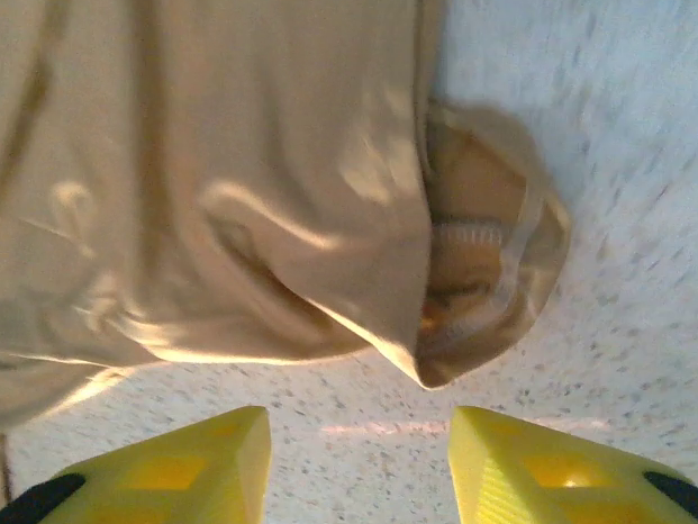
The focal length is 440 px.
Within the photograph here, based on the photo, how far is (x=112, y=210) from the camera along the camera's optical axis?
20.3 cm

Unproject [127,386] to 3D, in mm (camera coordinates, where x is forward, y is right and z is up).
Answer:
(235, -119, -67)

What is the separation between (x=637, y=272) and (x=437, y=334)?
6.7cm

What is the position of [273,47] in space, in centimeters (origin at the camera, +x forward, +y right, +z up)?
(16.1, -2.8, 7.9)

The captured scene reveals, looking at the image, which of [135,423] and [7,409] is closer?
[135,423]

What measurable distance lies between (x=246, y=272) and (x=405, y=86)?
93 millimetres

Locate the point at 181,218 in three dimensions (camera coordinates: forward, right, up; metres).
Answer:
(0.192, -0.073, 0.019)

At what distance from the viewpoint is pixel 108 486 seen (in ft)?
0.200

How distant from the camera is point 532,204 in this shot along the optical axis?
14.1 centimetres

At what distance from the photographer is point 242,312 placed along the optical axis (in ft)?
0.605

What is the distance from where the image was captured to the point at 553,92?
0.433ft

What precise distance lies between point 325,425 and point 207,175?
11.8cm

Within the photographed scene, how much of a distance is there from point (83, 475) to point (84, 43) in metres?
0.196

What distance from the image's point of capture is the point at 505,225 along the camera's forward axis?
14.6 centimetres

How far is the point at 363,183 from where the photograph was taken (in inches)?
6.28

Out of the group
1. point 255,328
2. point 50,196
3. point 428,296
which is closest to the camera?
point 428,296

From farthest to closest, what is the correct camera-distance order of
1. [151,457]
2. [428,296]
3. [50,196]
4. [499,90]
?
1. [50,196]
2. [428,296]
3. [499,90]
4. [151,457]

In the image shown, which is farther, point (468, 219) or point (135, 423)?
point (135, 423)

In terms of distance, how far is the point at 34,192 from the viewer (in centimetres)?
22.7

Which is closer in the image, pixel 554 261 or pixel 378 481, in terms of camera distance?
pixel 554 261

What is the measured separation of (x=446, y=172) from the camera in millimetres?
149

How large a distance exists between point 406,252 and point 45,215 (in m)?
0.192

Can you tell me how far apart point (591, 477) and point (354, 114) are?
0.424 ft
